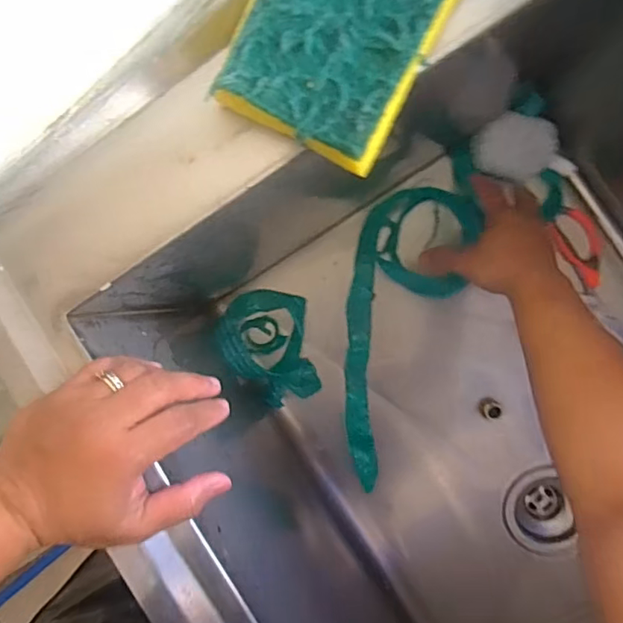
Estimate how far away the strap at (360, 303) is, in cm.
68.5
